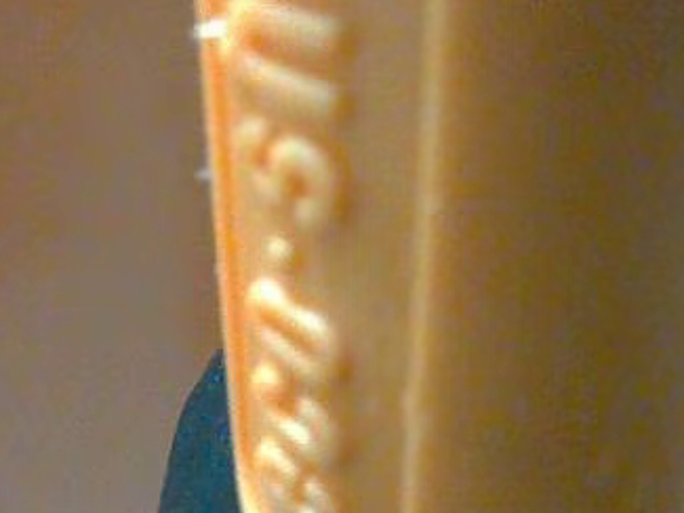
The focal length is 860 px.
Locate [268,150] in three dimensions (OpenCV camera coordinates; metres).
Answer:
(-0.005, -0.007, 0.058)

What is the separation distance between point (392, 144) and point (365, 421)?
0.022m

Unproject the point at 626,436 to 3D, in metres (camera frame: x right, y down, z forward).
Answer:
(0.019, 0.012, 0.059)

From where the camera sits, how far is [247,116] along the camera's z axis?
0.058 m

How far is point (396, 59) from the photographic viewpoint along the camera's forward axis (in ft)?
0.164

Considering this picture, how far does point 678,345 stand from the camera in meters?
0.055

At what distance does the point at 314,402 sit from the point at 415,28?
0.030 metres

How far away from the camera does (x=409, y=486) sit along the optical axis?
6.4 cm

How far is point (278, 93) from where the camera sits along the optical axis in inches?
2.18

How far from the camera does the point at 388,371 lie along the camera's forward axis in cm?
6.0

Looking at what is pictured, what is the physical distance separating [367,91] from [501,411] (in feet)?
0.076

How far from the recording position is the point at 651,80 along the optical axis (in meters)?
0.045

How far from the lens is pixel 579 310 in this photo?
53mm
